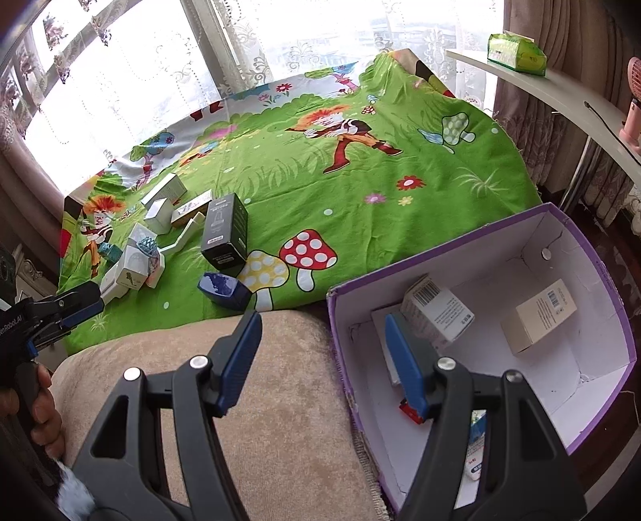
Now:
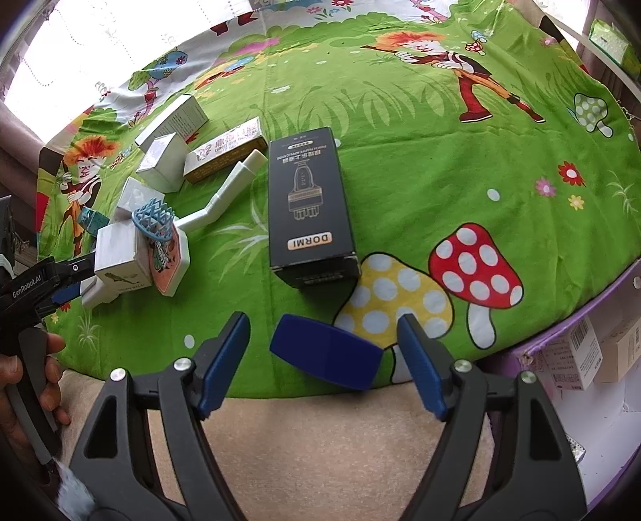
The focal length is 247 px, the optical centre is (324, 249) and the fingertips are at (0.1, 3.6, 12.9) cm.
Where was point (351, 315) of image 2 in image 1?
[240, 279]
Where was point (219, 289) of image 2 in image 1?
[184, 277]
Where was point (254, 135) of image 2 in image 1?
[208, 200]
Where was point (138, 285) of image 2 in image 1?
[138, 286]
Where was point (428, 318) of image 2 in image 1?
[275, 277]
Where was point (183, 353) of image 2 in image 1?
[162, 312]
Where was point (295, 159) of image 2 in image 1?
[217, 209]
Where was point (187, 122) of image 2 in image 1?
[173, 191]
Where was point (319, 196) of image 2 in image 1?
[222, 223]
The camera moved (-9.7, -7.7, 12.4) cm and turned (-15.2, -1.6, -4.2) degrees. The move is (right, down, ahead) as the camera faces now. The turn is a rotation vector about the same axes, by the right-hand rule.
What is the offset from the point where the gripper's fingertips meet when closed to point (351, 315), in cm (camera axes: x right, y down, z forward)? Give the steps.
Same point in image 1: (240, 279)
Lens distortion: small
With the camera's turn undone = (240, 279) rotated by (15.2, 1.6, 4.2) degrees = (248, 207)
Shift in y = 207 - 315 = -108 px
Pixels from centre = 207 - 249 = -42 px
Depth = (focal length · move down - pixels from centre · move ahead) / shift = (247 · (-7.7) - (-42) · 12.4) / (-108) = (-1901.9 - (-520.8)) / (-108) = -1381.1 / (-108) = 12.8 cm
Right of the camera = (x - centre x) · depth / focal length = (351 - 324) · 12.8 / 247 = 1.4 cm
Down from the camera = (y - centre y) · depth / focal length = (315 - 249) · 12.8 / 247 = 3.4 cm
From the fingertips = (right, down, depth) - fingertips = (1.4, 3.4, 12.8) - (0.1, 3.6, 12.9) = (1.3, -0.2, -0.1) cm
Between the fingers? yes
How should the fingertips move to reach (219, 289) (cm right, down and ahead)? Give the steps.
Same point in image 1: (184, 277)
Lens distortion: large, but it mostly cancels out here
With the camera's turn undone = (184, 277) rotated by (15.2, 1.6, 4.2) degrees = (192, 201)
Shift in y = 201 - 289 = -88 px
Pixels from centre = 201 - 249 = -48 px
Depth = (focal length · move down - pixels from centre · move ahead) / shift = (247 · (-7.7) - (-48) · 12.4) / (-88) = (-1901.9 - (-595.2)) / (-88) = -1306.7 / (-88) = 14.8 cm
Right of the camera ≈ -6.7 cm
Down from the camera ≈ 2.6 cm
From the fingertips = (right, down, depth) - fingertips = (-6.7, 2.6, 14.8) - (0.1, 3.6, 12.9) = (-6.8, -1.0, 1.9) cm
Between the fingers? no
